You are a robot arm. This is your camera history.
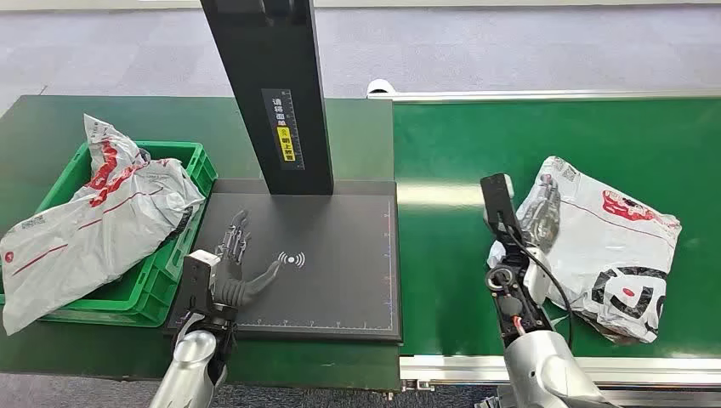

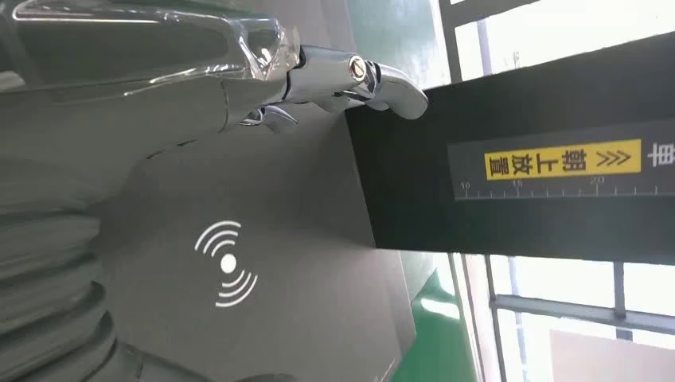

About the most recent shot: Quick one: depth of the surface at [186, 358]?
Around 180 millimetres.

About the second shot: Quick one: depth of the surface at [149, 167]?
Around 163 millimetres.

